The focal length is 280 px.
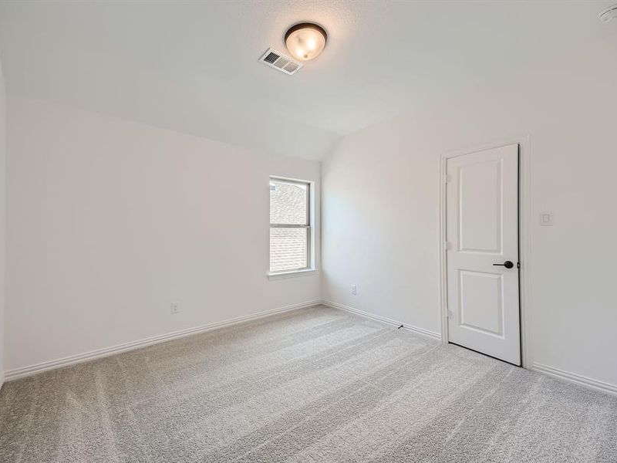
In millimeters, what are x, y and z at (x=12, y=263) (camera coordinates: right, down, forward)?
(-2450, 264, 2184)

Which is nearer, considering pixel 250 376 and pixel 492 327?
pixel 250 376

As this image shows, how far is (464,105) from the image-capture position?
115 inches

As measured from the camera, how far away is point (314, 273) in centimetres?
446

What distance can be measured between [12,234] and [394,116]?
158 inches

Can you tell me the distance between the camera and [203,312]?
129 inches

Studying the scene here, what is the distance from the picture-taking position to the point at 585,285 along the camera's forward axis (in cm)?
228

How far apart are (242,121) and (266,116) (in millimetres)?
298

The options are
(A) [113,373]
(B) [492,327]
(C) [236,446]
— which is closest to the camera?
(C) [236,446]

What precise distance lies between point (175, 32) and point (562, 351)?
12.9ft

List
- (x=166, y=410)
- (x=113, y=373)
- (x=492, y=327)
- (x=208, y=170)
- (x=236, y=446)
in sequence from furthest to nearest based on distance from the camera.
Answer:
(x=208, y=170)
(x=492, y=327)
(x=113, y=373)
(x=166, y=410)
(x=236, y=446)

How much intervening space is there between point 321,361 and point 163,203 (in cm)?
232

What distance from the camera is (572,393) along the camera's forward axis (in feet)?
7.13

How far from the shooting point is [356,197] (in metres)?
4.00

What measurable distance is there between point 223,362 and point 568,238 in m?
3.12

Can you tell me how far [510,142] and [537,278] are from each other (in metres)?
1.23

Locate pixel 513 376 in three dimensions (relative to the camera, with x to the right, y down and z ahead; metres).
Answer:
(1.70, 1.21, 2.41)

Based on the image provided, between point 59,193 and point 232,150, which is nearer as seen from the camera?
point 59,193

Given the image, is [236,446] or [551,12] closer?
[236,446]

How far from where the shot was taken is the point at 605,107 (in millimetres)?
2198

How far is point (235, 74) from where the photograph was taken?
257 centimetres

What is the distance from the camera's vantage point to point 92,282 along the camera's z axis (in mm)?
2557

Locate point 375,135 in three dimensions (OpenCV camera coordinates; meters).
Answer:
(0.88, -1.28, 3.75)
